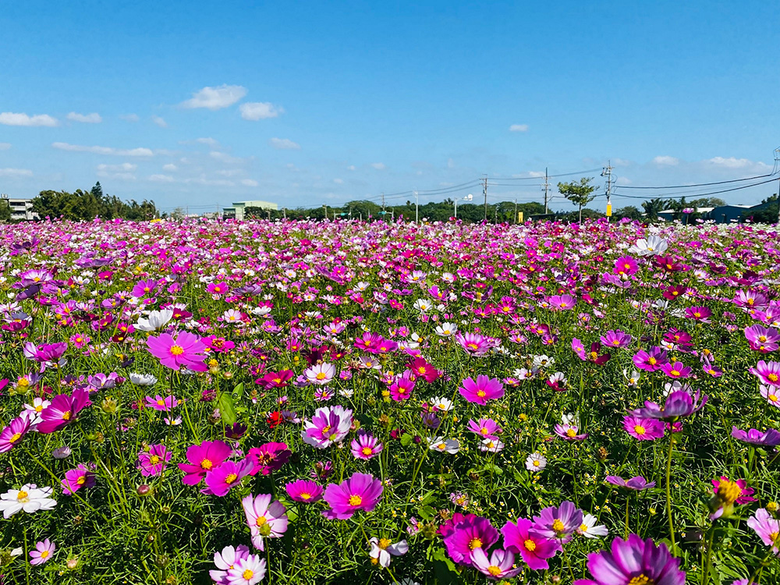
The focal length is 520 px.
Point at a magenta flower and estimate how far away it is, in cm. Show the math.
Location: (672, 406)
Edge pixels: (631, 413), (707, 398)
Apparent size = sqrt((707 - 631)^2 + (413 - 398)^2) = 77 px
True size ≈ 7.5 cm
Distance = focal length * true size / apparent size = 520 * 7.5 / 77 = 50.6 cm
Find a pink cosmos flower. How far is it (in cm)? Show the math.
Location: (179, 351)
Edge pixels: (147, 342), (203, 357)
Apparent size = sqrt((203 - 147)^2 + (357 - 342)^2) = 58 px
True size ≈ 7.8 cm
Distance = focal length * true size / apparent size = 520 * 7.8 / 58 = 69.9 cm
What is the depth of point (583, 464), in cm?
80.5
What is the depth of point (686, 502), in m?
0.725
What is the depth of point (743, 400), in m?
0.911
